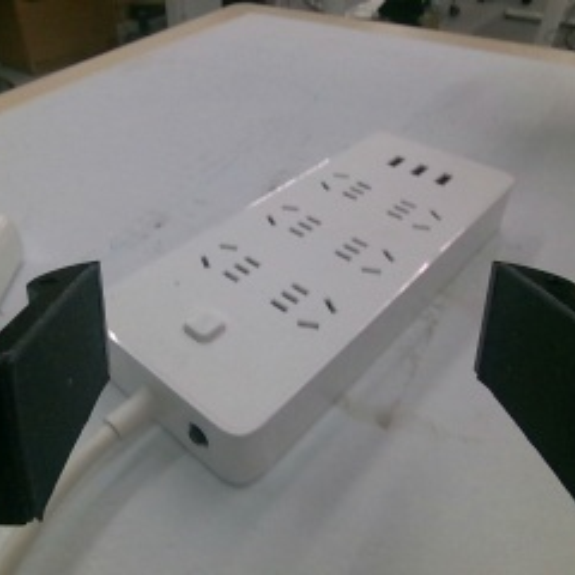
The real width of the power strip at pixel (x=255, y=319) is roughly 8.9 centimeters.
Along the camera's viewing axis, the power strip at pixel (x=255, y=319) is 19.3 centimeters out.
